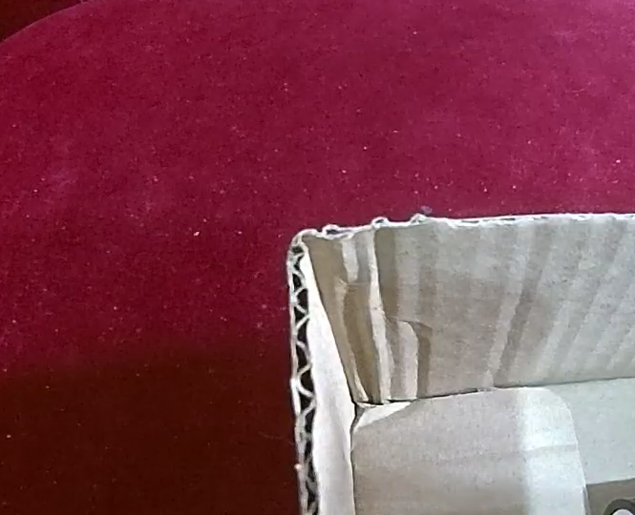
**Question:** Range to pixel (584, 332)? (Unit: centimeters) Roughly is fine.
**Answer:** About 12 centimeters from the camera.

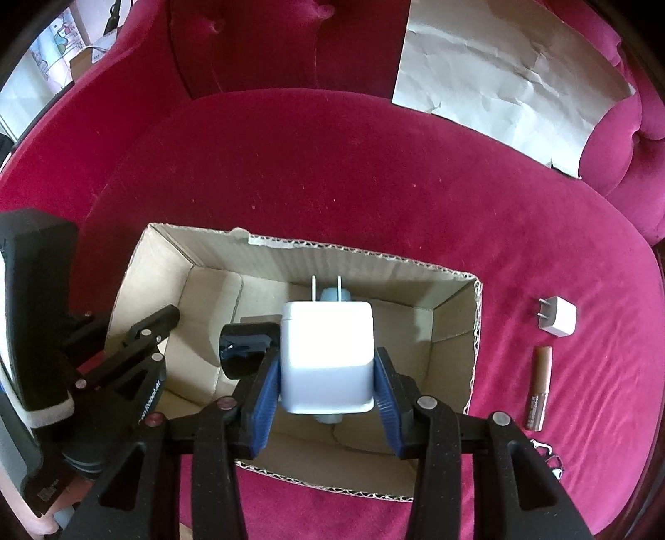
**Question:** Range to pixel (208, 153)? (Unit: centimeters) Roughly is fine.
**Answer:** About 25 centimeters from the camera.

